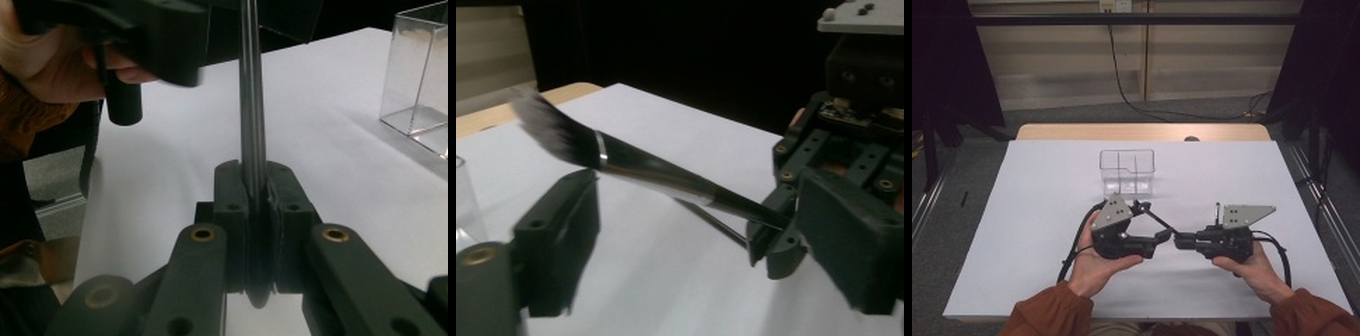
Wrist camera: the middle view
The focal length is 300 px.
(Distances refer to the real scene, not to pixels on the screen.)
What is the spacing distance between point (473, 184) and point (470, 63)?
1.409 m

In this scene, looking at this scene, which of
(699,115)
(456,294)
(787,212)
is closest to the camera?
(456,294)

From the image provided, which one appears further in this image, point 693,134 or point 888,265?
point 693,134

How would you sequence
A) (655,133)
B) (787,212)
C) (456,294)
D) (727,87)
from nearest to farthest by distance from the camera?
1. (456,294)
2. (787,212)
3. (655,133)
4. (727,87)

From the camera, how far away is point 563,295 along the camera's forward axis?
68 millimetres

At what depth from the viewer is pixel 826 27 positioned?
0.160 metres

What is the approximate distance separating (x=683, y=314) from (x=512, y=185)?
0.216m

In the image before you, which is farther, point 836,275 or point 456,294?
point 836,275

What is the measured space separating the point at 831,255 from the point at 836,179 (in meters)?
0.022

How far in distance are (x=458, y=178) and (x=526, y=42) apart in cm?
168.7

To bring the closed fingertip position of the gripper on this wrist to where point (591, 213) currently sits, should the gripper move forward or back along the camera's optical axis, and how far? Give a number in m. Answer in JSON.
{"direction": "back", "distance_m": 0.029}

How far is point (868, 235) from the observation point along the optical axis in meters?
0.068

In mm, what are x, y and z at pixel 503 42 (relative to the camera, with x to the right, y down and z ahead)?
(-882, -624, 1471)

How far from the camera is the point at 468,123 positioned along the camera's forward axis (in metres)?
0.440

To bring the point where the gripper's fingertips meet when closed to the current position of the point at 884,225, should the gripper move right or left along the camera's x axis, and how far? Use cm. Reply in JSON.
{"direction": "right", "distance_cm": 3.8}

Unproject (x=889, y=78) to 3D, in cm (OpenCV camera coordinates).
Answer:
(10.6, -4.5, 15.7)

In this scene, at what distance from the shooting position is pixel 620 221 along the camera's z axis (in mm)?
286

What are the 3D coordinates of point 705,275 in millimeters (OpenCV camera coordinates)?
(21, 87, 248)

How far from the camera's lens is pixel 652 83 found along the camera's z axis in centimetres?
124.3

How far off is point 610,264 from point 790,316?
142 mm

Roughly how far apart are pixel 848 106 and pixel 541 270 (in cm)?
18.8

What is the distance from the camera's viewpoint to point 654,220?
29.3cm

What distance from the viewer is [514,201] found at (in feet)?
0.950

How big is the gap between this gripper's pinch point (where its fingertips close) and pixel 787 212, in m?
0.060

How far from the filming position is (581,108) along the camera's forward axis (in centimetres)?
47.9

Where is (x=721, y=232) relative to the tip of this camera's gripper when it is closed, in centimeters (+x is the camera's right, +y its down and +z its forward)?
(3.3, 5.4, 17.6)

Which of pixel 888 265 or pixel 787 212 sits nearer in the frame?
pixel 888 265
